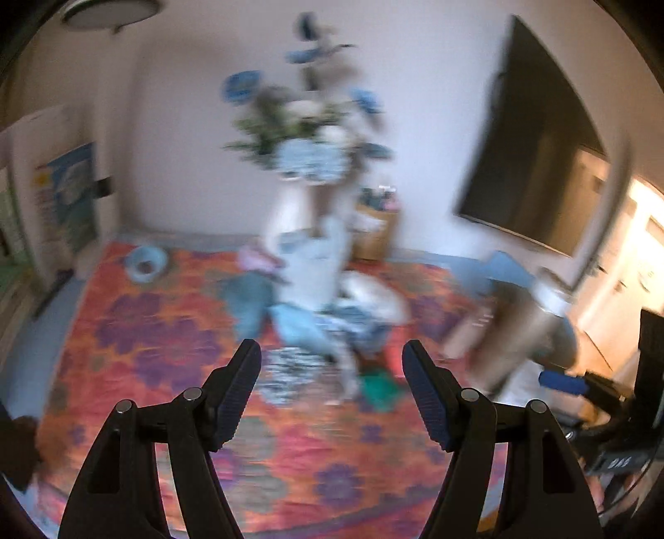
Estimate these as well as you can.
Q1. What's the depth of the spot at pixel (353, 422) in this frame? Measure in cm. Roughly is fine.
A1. It's about 25 centimetres away.

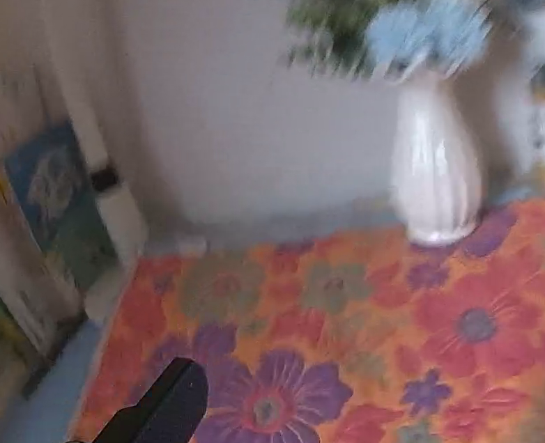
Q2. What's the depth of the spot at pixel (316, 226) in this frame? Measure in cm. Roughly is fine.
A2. It's about 49 centimetres away.

